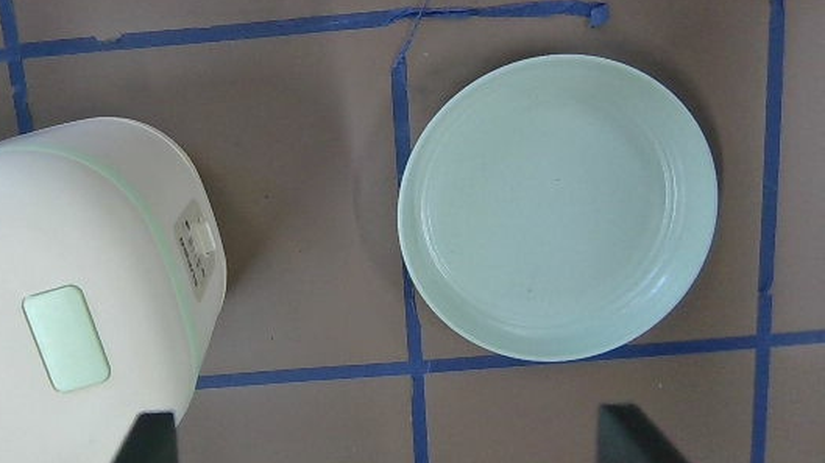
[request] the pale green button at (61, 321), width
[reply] ~2.6 centimetres
